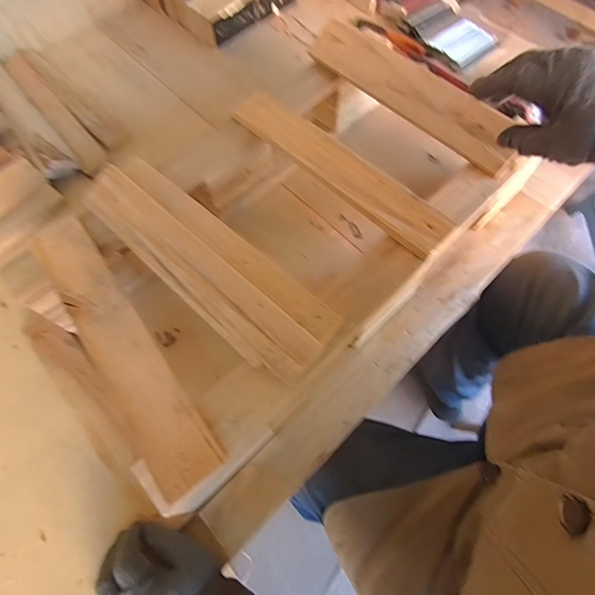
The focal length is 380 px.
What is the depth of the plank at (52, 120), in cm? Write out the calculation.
Edges: (0, 61), (95, 170)
Actual size ≈ 27.1 cm
Size in pixels = √((95 - 0)² + (170 - 61)²) = 145 px
Distance = focal length × actual size / size in pixels = 380 × 27.1 / 145 = 71.0 cm
